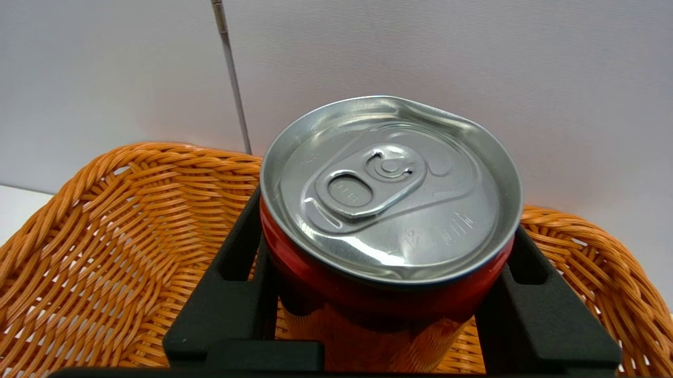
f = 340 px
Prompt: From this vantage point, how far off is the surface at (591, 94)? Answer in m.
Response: 0.160 m

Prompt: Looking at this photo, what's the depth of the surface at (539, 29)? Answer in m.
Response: 0.145 m

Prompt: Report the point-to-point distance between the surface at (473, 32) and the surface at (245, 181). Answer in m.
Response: 0.149 m

